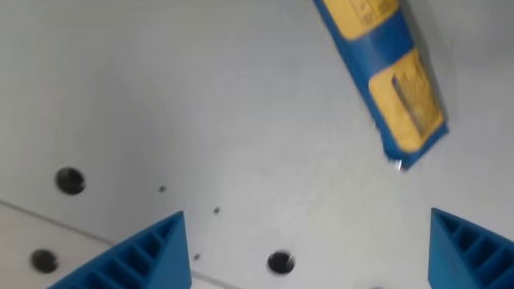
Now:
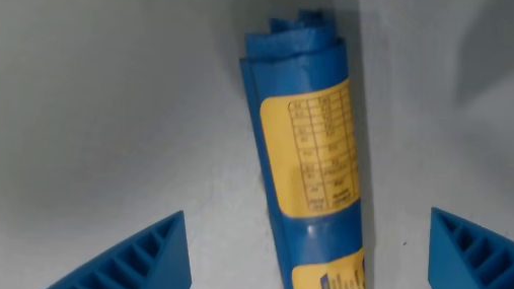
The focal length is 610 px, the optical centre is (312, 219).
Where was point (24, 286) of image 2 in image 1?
[183, 177]
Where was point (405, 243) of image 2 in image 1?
[452, 42]
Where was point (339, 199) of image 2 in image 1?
[383, 9]
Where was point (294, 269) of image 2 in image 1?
[369, 83]
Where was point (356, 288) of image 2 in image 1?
[421, 81]
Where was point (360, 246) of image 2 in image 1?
[413, 45]
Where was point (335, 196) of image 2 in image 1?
[379, 7]
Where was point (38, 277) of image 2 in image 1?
[190, 167]
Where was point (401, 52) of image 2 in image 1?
out of view
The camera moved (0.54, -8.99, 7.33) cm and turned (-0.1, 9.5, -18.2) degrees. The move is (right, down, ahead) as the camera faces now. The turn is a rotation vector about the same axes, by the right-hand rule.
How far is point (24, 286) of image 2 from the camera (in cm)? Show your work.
Match in image 1: (183, 177)
Lens distortion: small
Corrected for the turn = (183, 177) rotated by (0.1, -9.5, 18.2) degrees = (95, 117)
Disparity in y = 117 - 286 = -169 px
Pixels from centre = 117 - 219 = -102 px
Depth = (focal length · move down - pixels from centre · move ahead) / disparity = (610 · (-8.99) - (-102) · 7.33) / (-169) = (-5483.9 - (-747.66)) / (-169) = -4736.24 / (-169) = 28.0 cm
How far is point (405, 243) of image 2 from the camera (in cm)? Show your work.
Match in image 1: (452, 42)
Lens distortion: small
Corrected for the turn = (452, 42) rotated by (0.1, -9.5, 18.2) degrees = (397, 82)
Disparity in y = 82 - 243 = -161 px
Pixels from centre = 82 - 219 = -137 px
Depth = (focal length · move down - pixels from centre · move ahead) / disparity = (610 · (-8.99) - (-137) · 7.33) / (-161) = (-5483.9 - (-1004.21)) / (-161) = -4479.69 / (-161) = 27.8 cm
